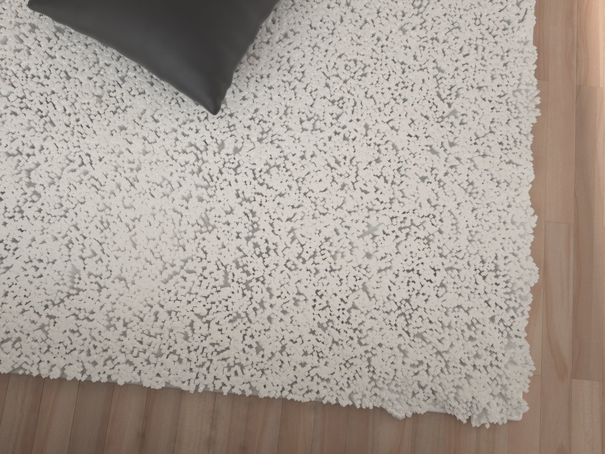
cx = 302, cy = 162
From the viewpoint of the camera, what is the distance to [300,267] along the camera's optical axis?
1.36m

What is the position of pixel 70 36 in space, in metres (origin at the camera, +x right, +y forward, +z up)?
(-0.63, 1.42, 0.34)

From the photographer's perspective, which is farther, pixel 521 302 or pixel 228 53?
pixel 521 302

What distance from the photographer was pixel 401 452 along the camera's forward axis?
1.33 m

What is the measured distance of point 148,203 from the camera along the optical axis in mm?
1367

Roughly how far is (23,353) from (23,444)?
221 mm

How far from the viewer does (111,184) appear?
4.48 ft

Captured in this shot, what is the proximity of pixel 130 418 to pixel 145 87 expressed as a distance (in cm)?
85

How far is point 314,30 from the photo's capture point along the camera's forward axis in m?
1.47

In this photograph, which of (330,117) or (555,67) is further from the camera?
(555,67)

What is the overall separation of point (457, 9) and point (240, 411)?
1.26 metres

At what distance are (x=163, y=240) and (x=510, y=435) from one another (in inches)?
41.1

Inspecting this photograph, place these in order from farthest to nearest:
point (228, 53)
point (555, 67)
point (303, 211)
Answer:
point (555, 67)
point (303, 211)
point (228, 53)

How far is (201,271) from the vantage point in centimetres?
134

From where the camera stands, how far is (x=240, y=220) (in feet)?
4.49

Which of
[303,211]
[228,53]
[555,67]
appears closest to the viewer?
[228,53]

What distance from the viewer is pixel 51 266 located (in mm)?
1317

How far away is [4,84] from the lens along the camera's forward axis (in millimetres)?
1378

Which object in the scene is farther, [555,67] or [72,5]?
[555,67]

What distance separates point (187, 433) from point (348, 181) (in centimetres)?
76

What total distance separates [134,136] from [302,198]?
0.48 m

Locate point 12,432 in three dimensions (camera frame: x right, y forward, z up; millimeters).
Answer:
(-710, 1274, -661)

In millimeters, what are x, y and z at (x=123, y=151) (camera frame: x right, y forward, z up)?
(-476, 1381, 31)
